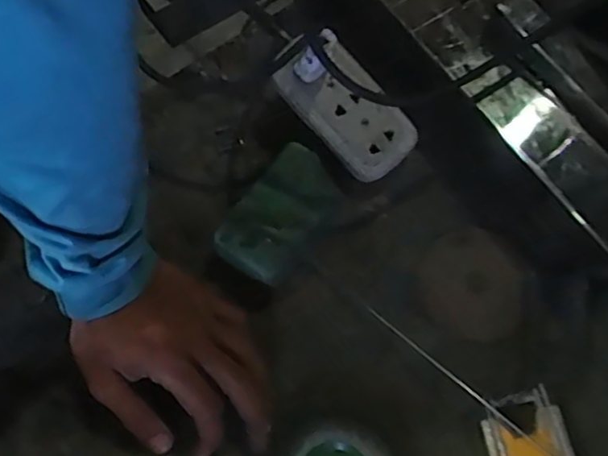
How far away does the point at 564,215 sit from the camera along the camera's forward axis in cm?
42.6

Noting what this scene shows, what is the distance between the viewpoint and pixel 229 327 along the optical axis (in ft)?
1.412

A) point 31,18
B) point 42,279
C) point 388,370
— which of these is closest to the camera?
point 31,18

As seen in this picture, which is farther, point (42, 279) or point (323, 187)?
point (323, 187)

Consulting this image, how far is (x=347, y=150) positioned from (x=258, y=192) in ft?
0.244

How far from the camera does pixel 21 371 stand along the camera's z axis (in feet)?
1.470

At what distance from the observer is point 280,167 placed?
1.554ft

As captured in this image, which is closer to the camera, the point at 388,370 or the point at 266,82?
the point at 388,370

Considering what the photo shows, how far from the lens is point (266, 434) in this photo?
42.2 centimetres

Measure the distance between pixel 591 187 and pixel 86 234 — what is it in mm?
330

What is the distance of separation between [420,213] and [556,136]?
0.108m

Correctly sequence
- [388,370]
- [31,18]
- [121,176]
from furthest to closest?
1. [388,370]
2. [121,176]
3. [31,18]

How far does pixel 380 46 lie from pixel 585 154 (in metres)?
0.167

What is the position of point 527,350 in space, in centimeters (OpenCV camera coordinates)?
(15.1, 8.2, 42.8)

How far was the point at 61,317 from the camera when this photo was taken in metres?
0.455

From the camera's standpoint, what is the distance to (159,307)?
0.421 meters

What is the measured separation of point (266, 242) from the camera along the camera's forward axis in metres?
0.439

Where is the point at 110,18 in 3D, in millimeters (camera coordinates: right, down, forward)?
(-84, -91, 274)

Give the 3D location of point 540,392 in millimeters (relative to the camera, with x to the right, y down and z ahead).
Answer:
(150, 104, 404)

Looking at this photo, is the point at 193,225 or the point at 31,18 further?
the point at 193,225

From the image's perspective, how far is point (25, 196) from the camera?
35.0 centimetres

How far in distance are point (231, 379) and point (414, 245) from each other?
0.166 m

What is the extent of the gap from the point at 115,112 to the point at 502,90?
0.272 m
